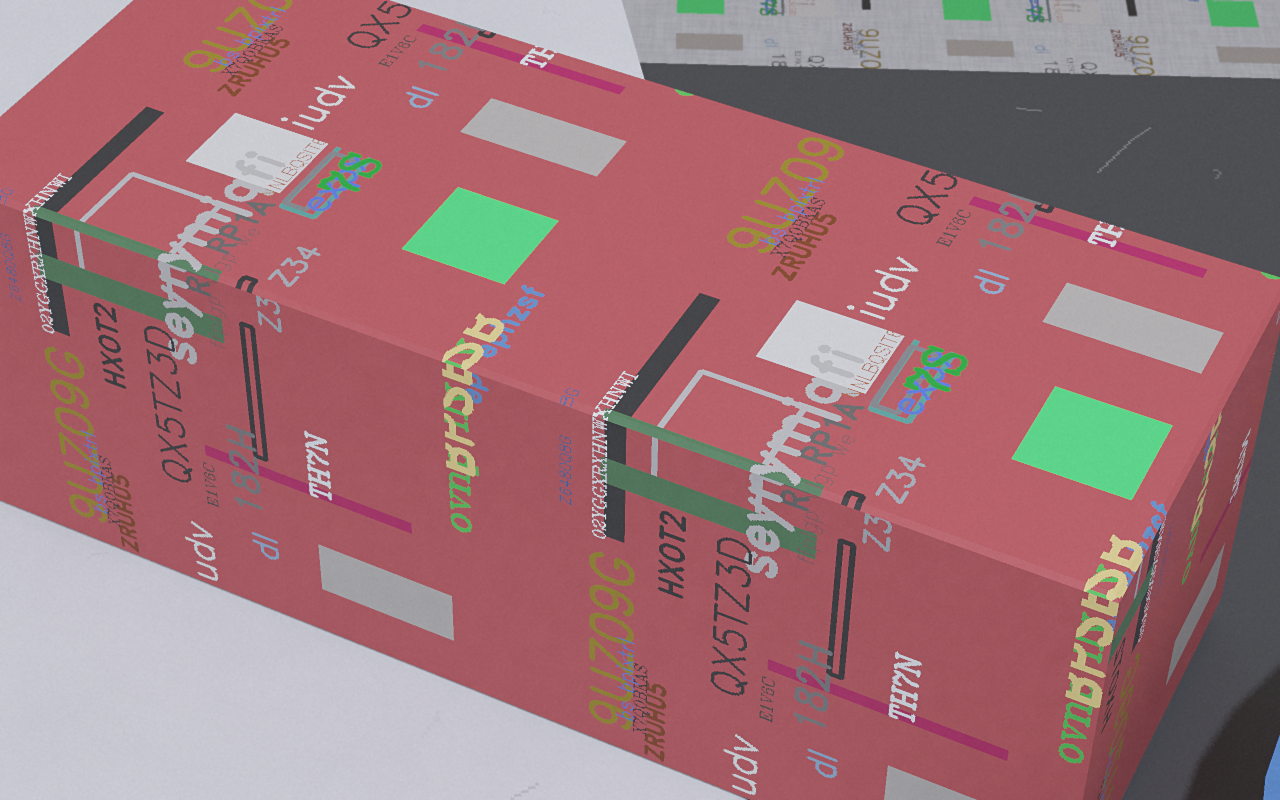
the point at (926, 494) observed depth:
15.0 inches
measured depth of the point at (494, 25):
22.9 inches
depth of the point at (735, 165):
17.1 inches
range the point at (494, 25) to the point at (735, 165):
6.2 inches
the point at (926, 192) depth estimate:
17.0 inches
